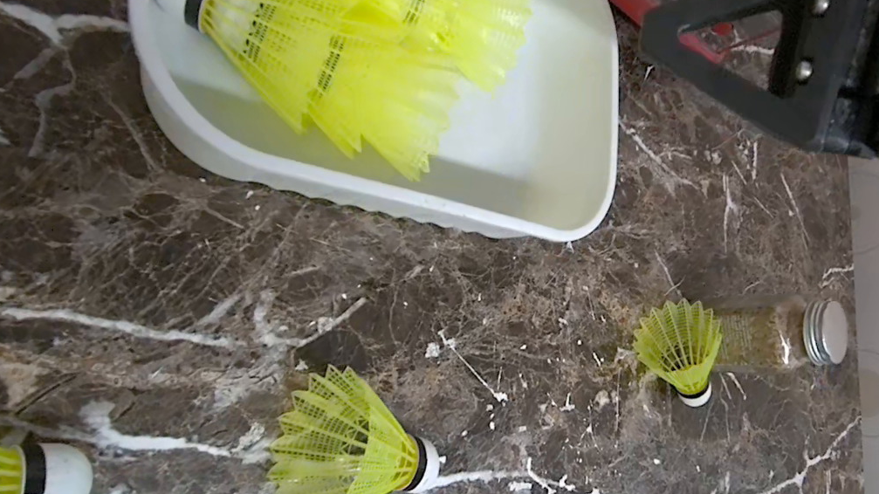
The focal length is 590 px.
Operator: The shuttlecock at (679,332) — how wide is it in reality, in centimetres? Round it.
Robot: 6
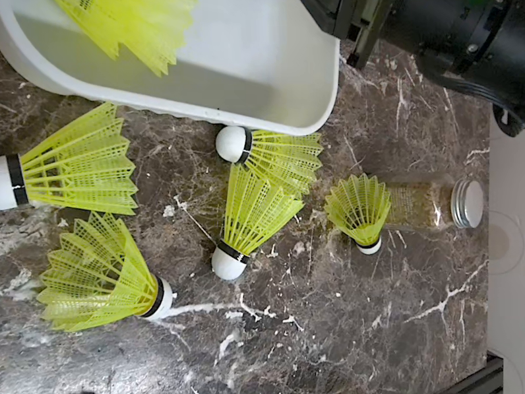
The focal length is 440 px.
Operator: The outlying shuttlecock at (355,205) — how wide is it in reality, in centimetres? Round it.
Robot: 6
